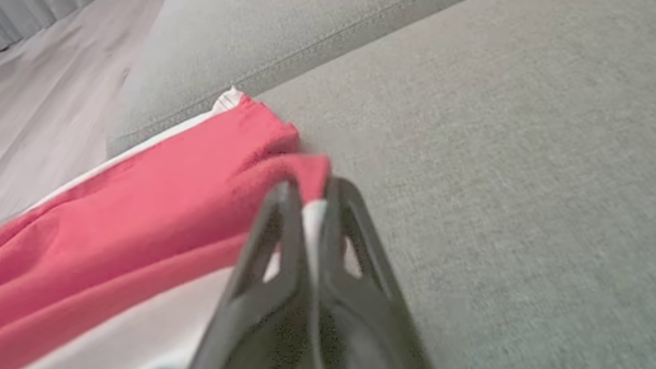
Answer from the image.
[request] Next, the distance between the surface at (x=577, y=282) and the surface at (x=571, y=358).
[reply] 2.6cm.
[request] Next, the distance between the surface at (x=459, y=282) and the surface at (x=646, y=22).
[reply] 16.2cm.
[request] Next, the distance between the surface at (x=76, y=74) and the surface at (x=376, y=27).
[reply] 215.7cm.
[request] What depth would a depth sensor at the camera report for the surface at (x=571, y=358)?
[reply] 17.8cm.
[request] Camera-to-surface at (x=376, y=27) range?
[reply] 56.7cm.
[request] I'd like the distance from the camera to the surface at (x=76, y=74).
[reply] 243.3cm.
